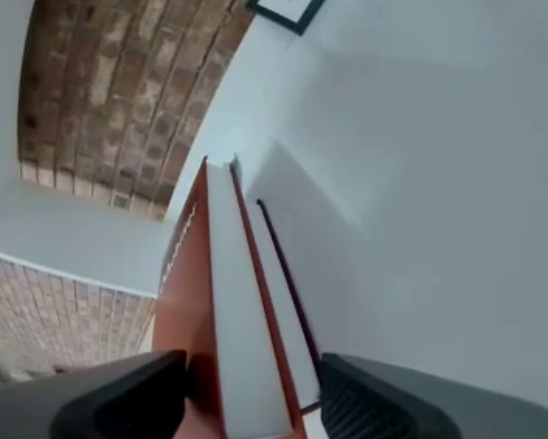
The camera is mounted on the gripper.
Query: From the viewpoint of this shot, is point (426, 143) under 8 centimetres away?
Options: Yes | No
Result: No
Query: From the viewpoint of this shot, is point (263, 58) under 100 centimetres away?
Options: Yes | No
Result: Yes
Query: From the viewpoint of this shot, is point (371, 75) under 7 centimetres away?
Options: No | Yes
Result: No
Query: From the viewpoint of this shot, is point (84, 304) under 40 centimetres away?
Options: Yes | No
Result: No
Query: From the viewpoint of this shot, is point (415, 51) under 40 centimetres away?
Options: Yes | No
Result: Yes
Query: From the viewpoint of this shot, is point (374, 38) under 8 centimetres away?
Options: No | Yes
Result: No
